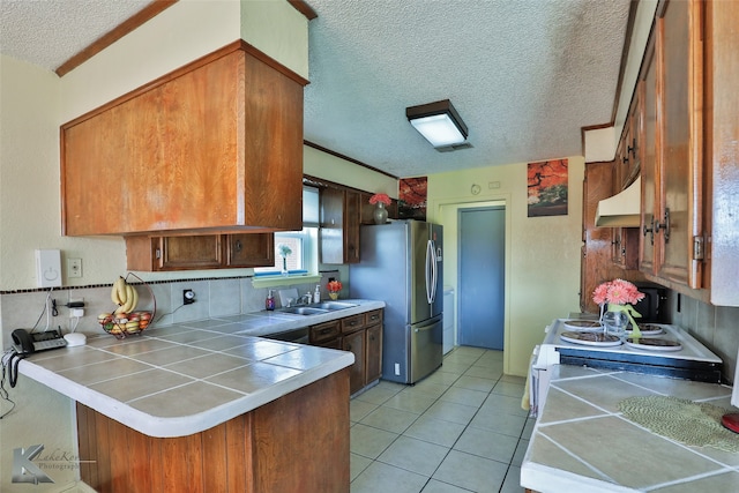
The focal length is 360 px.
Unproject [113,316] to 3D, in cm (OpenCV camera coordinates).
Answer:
(-146, 40, 208)

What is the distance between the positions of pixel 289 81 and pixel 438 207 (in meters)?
3.44

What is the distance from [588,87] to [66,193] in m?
3.11

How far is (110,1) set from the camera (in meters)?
1.46

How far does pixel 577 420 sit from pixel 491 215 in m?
4.23

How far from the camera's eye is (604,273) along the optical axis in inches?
105

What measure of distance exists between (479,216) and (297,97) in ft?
13.4

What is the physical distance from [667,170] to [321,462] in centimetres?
174

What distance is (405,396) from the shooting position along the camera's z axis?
351 cm

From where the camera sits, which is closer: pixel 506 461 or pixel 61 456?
pixel 61 456

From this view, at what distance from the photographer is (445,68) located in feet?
6.57

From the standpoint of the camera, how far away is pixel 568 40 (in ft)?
5.71

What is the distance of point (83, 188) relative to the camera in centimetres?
195

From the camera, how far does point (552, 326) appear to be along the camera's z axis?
234cm

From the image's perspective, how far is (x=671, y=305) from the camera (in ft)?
7.74

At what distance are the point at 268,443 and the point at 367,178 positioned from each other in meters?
3.40

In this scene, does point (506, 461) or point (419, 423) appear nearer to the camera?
point (506, 461)

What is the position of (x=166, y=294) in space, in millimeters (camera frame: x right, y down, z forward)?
(-1378, 330, 2477)

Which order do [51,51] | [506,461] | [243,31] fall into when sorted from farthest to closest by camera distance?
[506,461] > [51,51] > [243,31]

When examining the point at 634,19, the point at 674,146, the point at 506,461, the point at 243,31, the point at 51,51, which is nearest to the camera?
the point at 674,146

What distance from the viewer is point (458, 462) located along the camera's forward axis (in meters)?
2.40

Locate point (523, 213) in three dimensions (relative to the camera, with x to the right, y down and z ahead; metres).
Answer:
(1.76, -0.38, 4.16)

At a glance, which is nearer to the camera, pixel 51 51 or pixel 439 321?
pixel 51 51
